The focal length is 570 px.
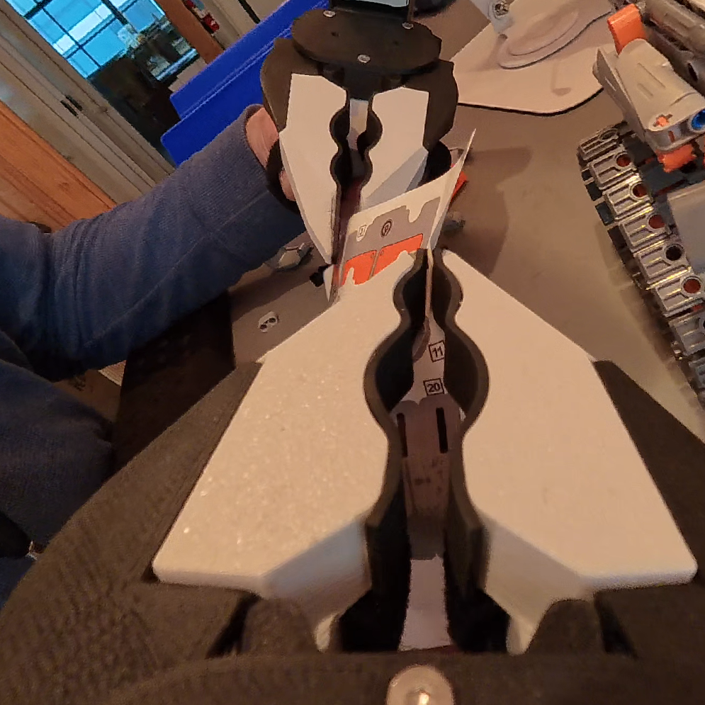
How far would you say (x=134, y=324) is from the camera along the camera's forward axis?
0.45m

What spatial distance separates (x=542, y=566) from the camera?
0.214ft

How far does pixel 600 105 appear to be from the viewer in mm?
336

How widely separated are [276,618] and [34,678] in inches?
0.89

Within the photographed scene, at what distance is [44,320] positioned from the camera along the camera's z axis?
1.473 feet

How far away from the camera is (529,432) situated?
80mm

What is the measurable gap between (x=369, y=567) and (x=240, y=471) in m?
0.02

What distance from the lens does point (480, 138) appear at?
40.8 cm

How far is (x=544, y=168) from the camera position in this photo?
334 millimetres

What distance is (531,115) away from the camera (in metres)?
0.38

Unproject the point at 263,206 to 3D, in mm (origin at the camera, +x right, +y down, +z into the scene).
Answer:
(-54, -98, 379)

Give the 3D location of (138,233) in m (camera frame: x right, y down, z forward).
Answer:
(-0.145, -0.087, 0.420)

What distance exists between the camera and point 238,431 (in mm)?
85

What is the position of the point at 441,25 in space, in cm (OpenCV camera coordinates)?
(10.7, -37.8, 62.0)
